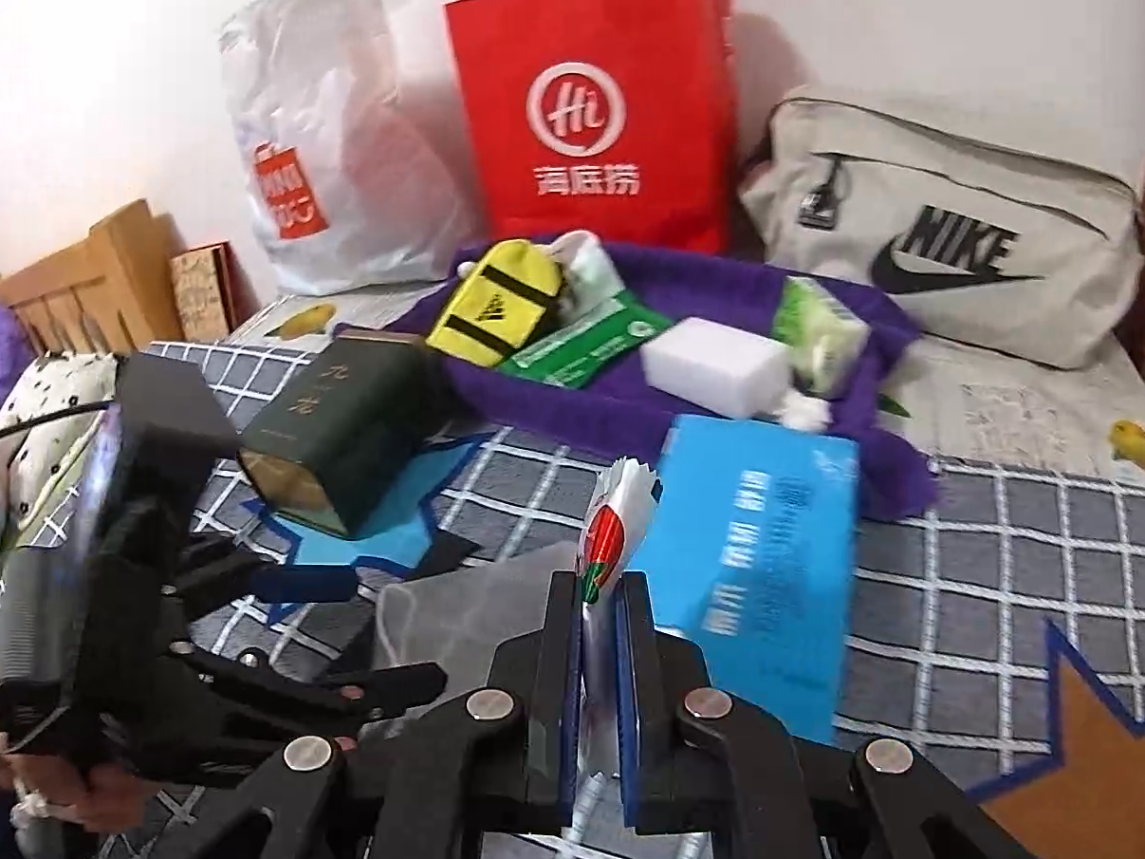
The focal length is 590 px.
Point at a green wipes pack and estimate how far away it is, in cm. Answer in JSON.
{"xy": [619, 323], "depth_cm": 42.5}
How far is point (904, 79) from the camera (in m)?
0.426
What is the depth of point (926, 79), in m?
0.418
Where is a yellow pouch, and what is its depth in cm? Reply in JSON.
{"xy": [503, 301], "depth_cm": 41.6}
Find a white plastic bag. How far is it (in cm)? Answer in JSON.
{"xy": [350, 198], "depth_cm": 46.2}
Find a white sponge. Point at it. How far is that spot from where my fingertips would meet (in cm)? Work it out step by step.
Where the fingertips would meet: at (602, 601), depth: about 12.9 cm
White sponge: at (725, 370), depth: about 32.5 cm
Forward = object depth - fingertip depth = 32.5 - 12.9 = 19.6 cm
Right of the fingertips: about 7.1 cm
Down from the fingertips: about -7.6 cm
Total distance = sqrt(forward^2 + right^2 + down^2) = sqrt(19.6^2 + 7.1^2 + (-7.6)^2) = 22.2 cm
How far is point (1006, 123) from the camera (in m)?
0.339
